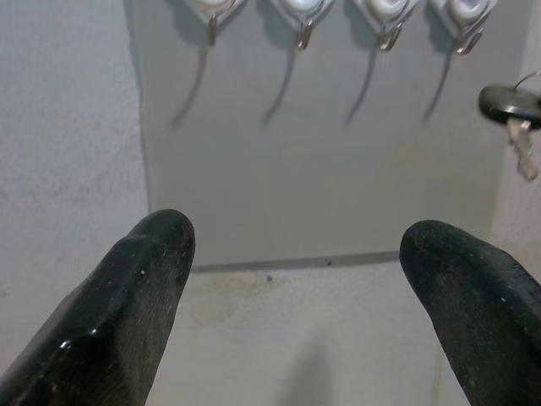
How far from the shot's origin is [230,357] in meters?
0.300

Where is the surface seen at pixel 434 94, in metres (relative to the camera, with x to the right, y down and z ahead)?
(0.127, -0.084, 0.264)

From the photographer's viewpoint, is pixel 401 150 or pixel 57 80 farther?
pixel 401 150

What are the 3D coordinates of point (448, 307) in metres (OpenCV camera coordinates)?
(0.041, 0.025, 0.079)

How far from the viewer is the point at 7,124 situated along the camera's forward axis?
8.72 inches

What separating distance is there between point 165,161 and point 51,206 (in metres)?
0.086

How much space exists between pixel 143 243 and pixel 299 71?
20.2 centimetres

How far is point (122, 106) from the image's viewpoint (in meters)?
0.230

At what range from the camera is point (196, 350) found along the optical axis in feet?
0.959

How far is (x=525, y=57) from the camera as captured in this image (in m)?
0.271

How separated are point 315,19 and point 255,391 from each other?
315 mm

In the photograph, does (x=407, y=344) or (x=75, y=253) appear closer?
(x=75, y=253)

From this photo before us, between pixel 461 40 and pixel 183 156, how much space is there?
0.747ft

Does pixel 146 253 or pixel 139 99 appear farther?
pixel 139 99

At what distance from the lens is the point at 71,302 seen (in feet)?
0.199

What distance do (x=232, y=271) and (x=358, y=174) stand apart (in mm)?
127

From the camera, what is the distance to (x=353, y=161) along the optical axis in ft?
0.877

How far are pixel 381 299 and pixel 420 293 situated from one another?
23.4 cm

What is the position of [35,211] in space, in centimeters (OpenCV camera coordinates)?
(-16.8, 0.6, 24.0)

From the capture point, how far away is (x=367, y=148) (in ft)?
0.873

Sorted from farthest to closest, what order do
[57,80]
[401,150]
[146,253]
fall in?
[401,150] → [57,80] → [146,253]

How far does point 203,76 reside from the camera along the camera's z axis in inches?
9.15

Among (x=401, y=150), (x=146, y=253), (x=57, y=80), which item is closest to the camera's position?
(x=146, y=253)
